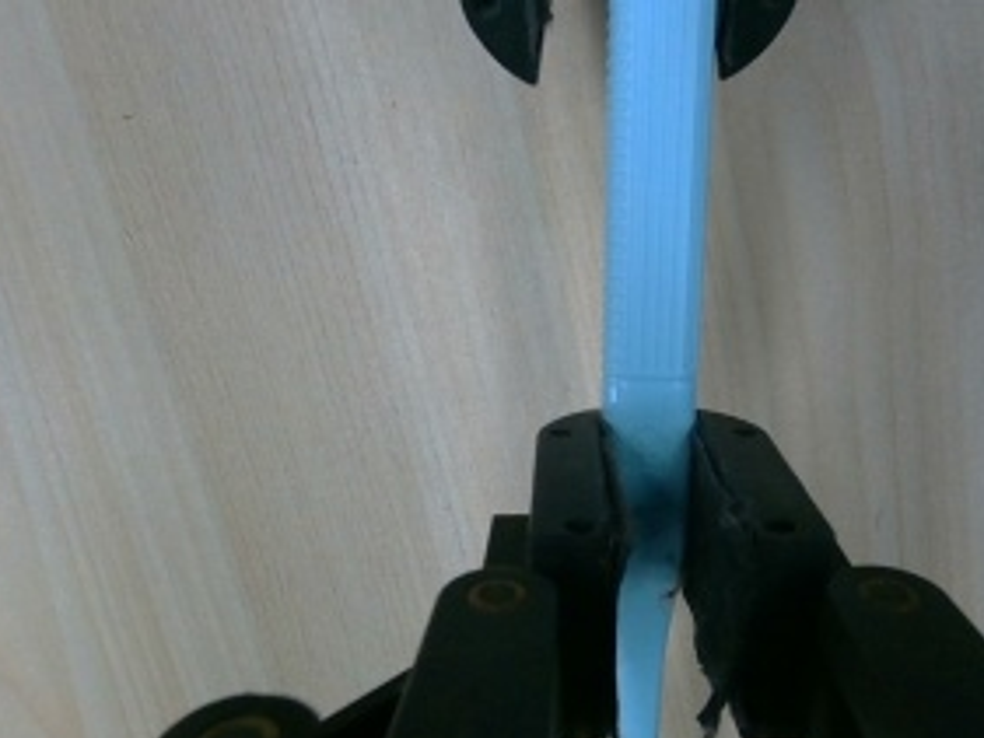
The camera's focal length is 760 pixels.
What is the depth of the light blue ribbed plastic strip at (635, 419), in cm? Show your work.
Physical size ≈ 1.1 cm
Edges: (603, 419), (694, 420)
Size in the image = √((694 − 603)² + (420 − 419)²) = 91 px
Depth = focal length × physical size / size in the image = 760 × 1.1 / 91 = 9.2 cm
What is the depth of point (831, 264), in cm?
13.9
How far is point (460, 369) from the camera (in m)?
0.15
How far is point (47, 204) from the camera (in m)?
0.14
